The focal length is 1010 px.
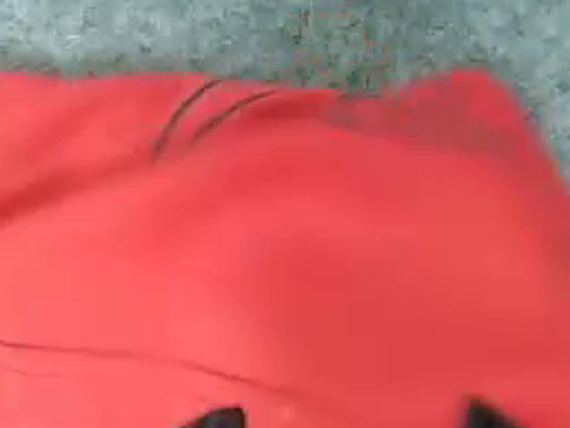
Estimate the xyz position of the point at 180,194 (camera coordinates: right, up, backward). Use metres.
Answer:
(-0.020, 0.004, -0.192)

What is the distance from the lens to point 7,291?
0.198m

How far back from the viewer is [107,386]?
0.639 feet

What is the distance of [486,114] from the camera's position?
225 millimetres

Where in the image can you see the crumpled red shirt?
[178, 287]

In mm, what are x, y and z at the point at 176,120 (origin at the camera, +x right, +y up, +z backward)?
(-22, 19, -207)

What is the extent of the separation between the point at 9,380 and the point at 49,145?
0.048 metres

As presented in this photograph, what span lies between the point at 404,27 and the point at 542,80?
34 millimetres

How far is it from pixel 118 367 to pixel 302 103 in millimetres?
69

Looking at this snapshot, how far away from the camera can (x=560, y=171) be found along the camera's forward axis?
229 mm

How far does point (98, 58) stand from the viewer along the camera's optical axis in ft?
0.775

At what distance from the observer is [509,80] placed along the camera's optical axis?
23.2 cm

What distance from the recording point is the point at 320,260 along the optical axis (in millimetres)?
186

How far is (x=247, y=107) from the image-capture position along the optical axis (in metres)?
0.208
